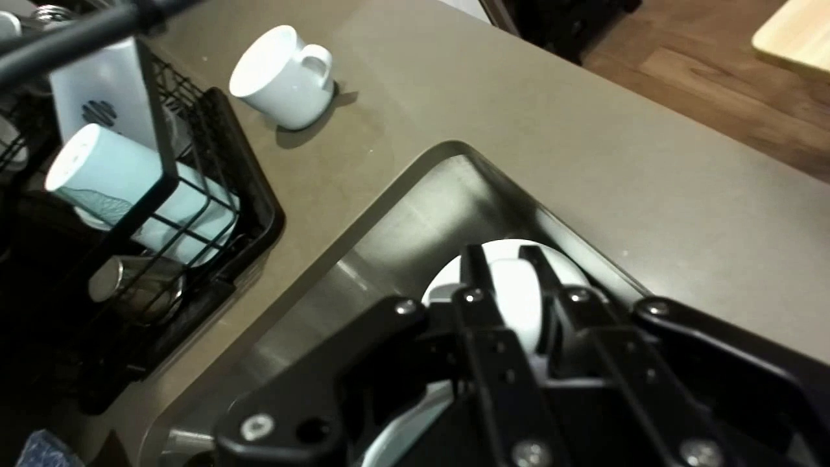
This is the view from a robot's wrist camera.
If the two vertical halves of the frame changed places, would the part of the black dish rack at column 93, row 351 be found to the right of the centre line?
yes
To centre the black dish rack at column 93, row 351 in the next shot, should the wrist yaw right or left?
left
